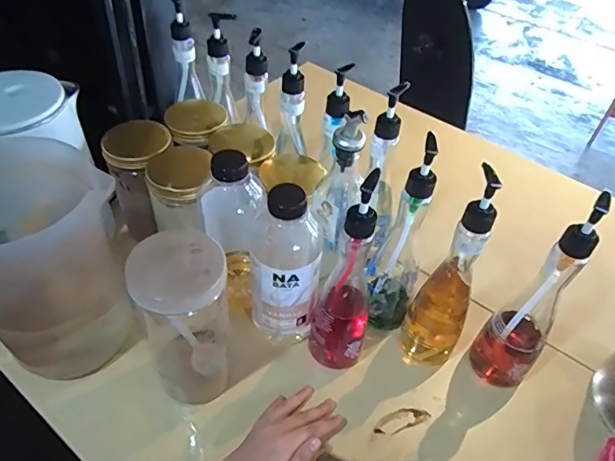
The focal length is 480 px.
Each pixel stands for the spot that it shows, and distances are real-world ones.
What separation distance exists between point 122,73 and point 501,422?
0.72 m

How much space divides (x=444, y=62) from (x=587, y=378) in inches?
29.41

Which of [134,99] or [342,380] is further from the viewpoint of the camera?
[134,99]

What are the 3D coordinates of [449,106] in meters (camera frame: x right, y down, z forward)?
(0.322, -0.282, 1.087)

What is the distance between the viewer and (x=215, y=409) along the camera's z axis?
56.3cm

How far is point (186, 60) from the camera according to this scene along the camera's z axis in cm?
74.5

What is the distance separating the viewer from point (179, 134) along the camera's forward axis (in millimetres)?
658

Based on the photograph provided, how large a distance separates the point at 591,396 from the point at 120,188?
66.2 cm

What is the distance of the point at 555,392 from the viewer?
0.60 meters

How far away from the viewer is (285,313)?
1.849 ft

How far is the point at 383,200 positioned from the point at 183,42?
389 millimetres

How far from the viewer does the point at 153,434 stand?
54.2 centimetres

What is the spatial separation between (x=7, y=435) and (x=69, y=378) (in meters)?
1.29

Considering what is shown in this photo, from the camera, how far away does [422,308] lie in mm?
570

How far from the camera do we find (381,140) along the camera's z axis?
580mm

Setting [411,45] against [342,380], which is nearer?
[342,380]

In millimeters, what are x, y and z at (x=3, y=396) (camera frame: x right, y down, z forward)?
(-970, 532, 1524)

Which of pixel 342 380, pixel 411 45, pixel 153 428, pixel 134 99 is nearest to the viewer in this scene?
pixel 153 428

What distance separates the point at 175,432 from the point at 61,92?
42.6 cm

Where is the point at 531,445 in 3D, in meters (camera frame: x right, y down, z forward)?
(0.260, 0.251, 0.556)

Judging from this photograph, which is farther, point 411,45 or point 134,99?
point 411,45

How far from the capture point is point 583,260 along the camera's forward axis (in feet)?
1.51

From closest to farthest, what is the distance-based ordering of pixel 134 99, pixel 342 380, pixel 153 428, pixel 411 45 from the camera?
pixel 153 428 < pixel 342 380 < pixel 134 99 < pixel 411 45
